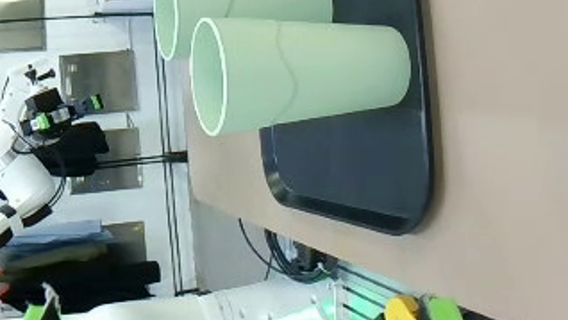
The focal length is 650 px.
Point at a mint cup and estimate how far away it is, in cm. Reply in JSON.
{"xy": [261, 72], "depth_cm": 44.5}
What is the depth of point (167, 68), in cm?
436.6
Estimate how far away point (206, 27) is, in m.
0.482
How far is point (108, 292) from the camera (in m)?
4.104
